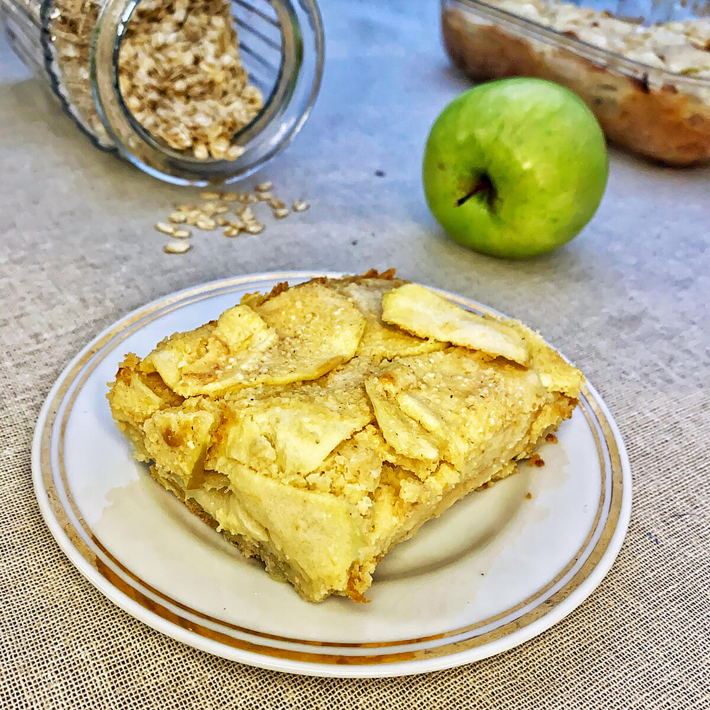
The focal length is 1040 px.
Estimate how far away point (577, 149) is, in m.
0.411
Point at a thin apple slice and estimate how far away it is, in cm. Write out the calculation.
Position in the image: (262, 343)
Endpoints: (145, 366), (362, 317)
Size in pixels = sqrt((362 - 145)^2 + (366 - 317)^2) = 222 px
Real size ≈ 6.7 cm
Distance from the camera = focal length * real size / size in pixels = 1040 * 6.7 / 222 = 31.4 cm
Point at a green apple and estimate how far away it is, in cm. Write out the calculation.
Position in the image: (515, 167)
Endpoints: (426, 202), (603, 134)
Size in pixels = sqrt((603 - 426)^2 + (202 - 134)^2) = 190 px
Real size ≈ 7.6 cm
Distance from the camera = focal length * real size / size in pixels = 1040 * 7.6 / 190 = 41.6 cm
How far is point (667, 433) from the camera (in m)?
0.364
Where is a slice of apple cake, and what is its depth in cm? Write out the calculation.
Position in the image: (338, 420)
Endpoints: (136, 445), (580, 384)
Size in pixels = sqrt((580 - 136)^2 + (445 - 384)^2) = 448 px
Real size ≈ 12.8 cm
Distance from the camera = focal length * real size / size in pixels = 1040 * 12.8 / 448 = 29.7 cm
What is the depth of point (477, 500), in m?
0.315
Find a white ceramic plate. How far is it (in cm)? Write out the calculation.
Position in the image: (412, 587)
Endpoints: (36, 489), (599, 578)
Size in pixels = sqrt((599 - 36)^2 + (578 - 489)^2) = 570 px
Real size ≈ 15.7 cm
Distance from the camera = focal length * real size / size in pixels = 1040 * 15.7 / 570 = 28.6 cm
